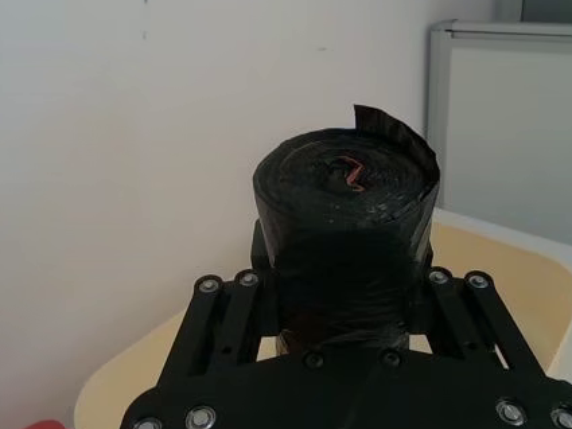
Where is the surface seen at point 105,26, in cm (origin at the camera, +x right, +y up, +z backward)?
(-12.6, 13.2, -37.2)

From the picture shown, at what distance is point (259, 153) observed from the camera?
535 millimetres

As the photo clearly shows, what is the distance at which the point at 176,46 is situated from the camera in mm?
422

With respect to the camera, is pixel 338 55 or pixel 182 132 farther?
pixel 338 55

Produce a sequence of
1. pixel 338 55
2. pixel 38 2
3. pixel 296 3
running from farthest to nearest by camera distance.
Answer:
1. pixel 338 55
2. pixel 296 3
3. pixel 38 2

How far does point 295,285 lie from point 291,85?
432mm

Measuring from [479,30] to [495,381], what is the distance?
0.77 metres

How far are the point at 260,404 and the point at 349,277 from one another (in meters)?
0.04

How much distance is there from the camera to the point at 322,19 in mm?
569

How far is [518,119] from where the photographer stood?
0.79 metres

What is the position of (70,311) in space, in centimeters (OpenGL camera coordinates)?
(-16.2, -7.3, -41.5)

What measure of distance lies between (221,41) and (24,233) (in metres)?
0.22

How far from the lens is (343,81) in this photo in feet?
2.09

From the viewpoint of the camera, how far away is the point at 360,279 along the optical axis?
14.5 centimetres

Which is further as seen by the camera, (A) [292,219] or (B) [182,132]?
(B) [182,132]

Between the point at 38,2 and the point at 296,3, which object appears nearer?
the point at 38,2

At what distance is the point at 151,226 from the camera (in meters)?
0.45

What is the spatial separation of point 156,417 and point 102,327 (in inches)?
13.84

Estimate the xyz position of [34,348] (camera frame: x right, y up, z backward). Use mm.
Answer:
(-183, -98, -401)

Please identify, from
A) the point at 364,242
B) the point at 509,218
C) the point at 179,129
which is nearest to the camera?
the point at 364,242

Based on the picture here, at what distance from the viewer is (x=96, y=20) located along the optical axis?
367 millimetres

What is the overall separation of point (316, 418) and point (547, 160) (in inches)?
31.59

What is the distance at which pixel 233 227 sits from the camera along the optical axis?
526 millimetres
